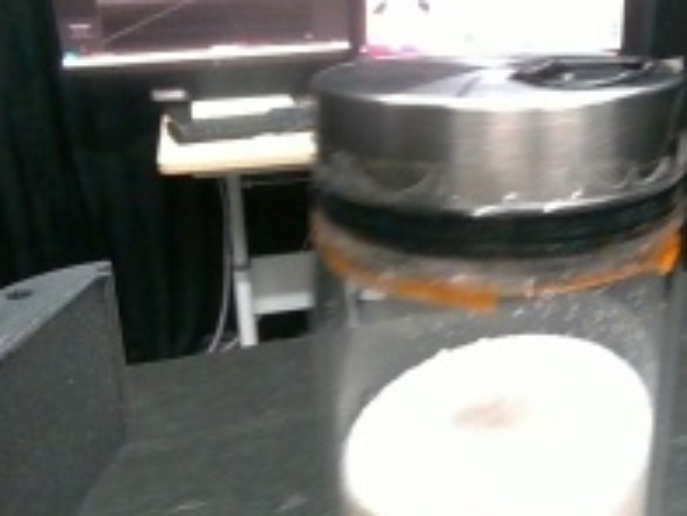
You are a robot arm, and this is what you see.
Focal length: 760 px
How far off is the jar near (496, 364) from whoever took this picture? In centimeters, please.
The camera is 10.6 cm from the jar near (496, 364).
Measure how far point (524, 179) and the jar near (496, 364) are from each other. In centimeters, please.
About 2.7 cm, straight-line.
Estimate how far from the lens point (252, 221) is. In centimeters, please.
Looks like 197.7 cm.
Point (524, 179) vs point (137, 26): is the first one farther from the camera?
no
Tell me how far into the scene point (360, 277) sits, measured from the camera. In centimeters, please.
11.1 cm from the camera.
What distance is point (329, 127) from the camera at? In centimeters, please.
The camera is 10.9 cm from point (329, 127).
